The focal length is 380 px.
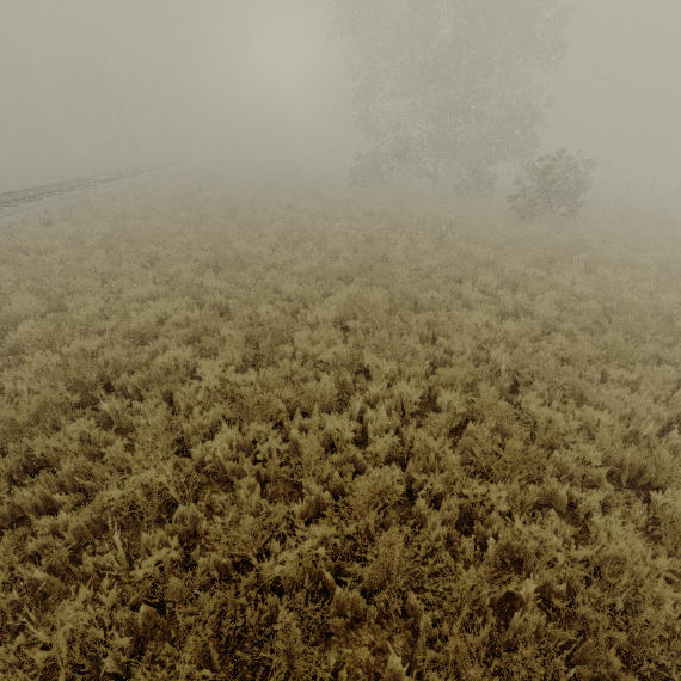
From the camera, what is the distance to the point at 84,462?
418 centimetres

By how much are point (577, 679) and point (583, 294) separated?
350 inches

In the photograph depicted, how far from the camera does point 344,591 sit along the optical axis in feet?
10.1

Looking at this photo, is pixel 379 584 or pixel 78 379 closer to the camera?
pixel 379 584

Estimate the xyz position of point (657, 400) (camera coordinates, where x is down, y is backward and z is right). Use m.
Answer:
(0.93, -5.70, 4.89)

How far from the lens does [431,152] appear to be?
26055mm

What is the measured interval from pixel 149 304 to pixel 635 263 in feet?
44.4

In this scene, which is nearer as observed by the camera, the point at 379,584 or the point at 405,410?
the point at 379,584

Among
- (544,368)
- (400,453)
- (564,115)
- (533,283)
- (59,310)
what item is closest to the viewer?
(400,453)

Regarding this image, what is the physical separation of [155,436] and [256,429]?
123 cm

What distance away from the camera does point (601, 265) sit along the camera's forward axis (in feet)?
36.2

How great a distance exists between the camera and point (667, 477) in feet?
13.9

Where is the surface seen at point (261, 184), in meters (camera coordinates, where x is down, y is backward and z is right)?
(-11.95, -30.00, -6.06)

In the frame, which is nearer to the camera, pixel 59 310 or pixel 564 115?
pixel 59 310

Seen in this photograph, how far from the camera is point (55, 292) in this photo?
9.31 meters

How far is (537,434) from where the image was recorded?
471cm

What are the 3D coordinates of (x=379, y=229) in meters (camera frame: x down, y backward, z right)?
(-4.30, -15.05, 1.54)

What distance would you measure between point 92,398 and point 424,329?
5.76 metres

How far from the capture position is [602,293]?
9468 millimetres

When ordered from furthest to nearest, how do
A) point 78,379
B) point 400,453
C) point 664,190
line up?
point 664,190, point 78,379, point 400,453
